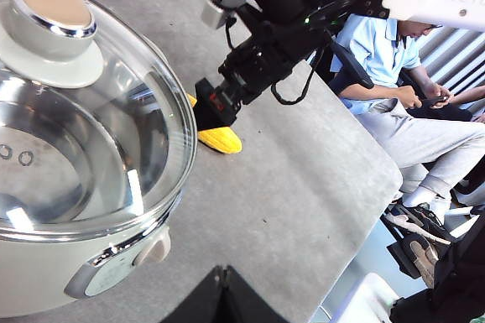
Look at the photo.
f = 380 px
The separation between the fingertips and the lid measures 287 millimetres.
